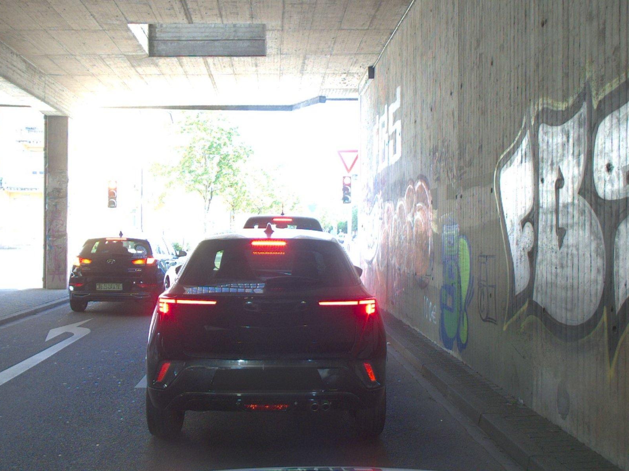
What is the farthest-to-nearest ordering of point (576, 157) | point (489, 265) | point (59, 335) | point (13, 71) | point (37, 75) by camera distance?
point (37, 75), point (13, 71), point (59, 335), point (489, 265), point (576, 157)

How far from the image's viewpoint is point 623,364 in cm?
407

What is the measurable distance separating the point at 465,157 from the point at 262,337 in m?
3.97

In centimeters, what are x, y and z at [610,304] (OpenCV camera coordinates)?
(195, 43, 424)

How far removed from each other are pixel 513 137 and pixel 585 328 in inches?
79.6

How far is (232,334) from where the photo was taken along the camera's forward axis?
14.4ft

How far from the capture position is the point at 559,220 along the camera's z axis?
5009mm

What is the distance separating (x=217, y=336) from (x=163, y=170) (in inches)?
2414

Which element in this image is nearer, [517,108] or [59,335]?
[517,108]

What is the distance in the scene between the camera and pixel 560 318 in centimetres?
498

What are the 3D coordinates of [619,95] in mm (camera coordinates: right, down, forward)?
(1970, -862, 4154)

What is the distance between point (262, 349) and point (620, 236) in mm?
2443

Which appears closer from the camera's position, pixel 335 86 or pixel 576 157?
pixel 576 157

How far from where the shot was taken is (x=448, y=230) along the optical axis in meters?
8.03

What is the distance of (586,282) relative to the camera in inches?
179

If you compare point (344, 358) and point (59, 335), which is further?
point (59, 335)

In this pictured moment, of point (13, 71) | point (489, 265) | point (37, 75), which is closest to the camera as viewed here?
point (489, 265)

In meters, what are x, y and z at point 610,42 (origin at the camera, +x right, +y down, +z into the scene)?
(1.96, -1.22, 4.26)

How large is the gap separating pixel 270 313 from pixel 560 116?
270 centimetres

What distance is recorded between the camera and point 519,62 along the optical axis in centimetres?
581

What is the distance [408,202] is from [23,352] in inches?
237

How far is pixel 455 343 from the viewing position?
771 cm

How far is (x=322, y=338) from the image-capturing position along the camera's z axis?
4.27 metres
